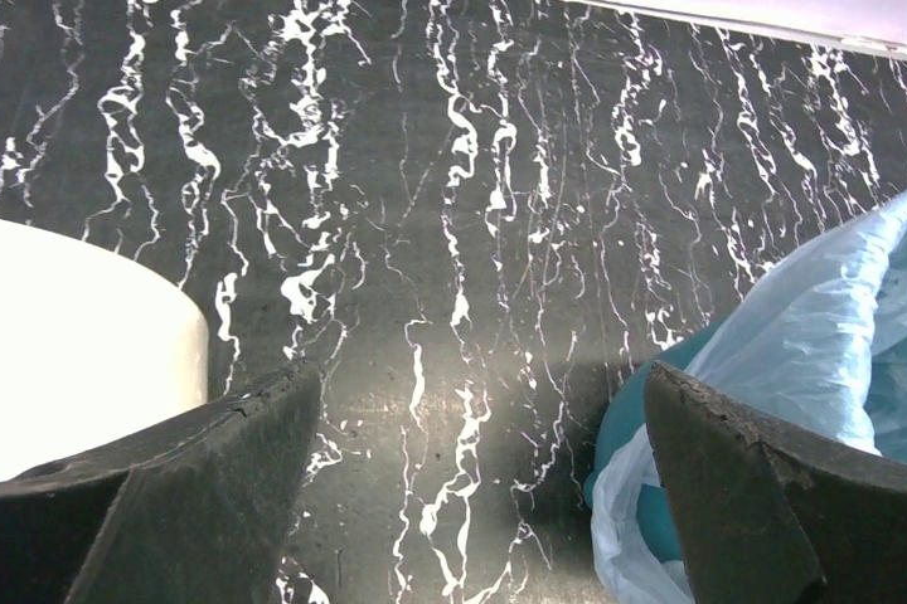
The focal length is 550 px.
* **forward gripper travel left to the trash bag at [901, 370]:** 0.11 metres.
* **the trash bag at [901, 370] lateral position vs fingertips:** Right: 0.27 metres.
